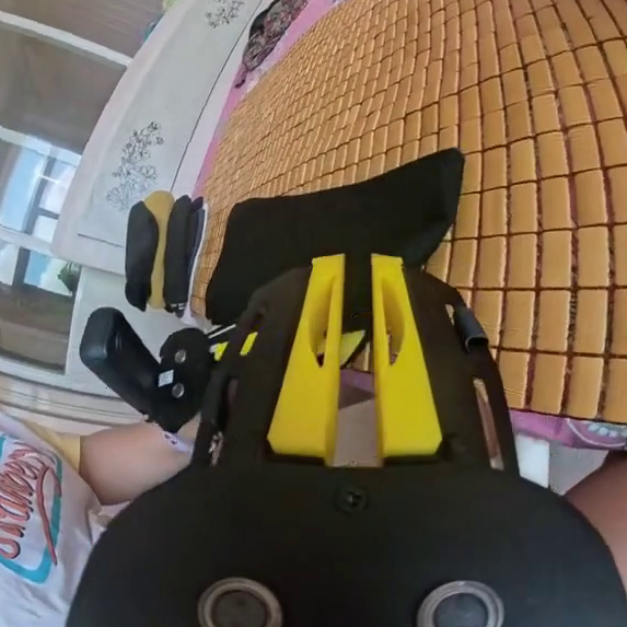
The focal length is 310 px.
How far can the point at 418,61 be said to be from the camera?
330 millimetres

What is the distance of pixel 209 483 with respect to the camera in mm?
55

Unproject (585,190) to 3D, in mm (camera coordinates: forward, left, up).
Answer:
(159, -205, 84)

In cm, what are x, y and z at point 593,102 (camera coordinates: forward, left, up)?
(14.3, -23.3, 16.7)

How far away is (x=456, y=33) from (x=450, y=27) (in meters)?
0.03

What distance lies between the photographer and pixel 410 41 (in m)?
0.35

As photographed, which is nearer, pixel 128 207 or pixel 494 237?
pixel 494 237

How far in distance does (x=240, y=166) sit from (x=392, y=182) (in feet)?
2.40

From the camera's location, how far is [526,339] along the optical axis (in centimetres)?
19.7

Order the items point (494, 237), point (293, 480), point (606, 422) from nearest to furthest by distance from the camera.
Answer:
1. point (293, 480)
2. point (606, 422)
3. point (494, 237)

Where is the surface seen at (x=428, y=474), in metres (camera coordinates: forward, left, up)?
(0.052, -0.020, -0.031)

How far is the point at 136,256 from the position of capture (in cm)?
91.4

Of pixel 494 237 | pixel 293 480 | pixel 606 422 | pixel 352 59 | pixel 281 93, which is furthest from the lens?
pixel 281 93

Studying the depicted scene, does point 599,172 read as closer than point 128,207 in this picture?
Yes

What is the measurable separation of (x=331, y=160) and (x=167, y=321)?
58.20 inches

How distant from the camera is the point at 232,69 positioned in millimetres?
1419

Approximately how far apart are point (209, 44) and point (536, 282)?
209.1 centimetres

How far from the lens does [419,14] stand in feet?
1.11

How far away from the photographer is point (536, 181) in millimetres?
195

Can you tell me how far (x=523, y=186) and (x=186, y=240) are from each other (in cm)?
100.8

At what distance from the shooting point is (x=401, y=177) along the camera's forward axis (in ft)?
1.04

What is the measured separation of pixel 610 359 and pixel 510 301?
3.53 inches
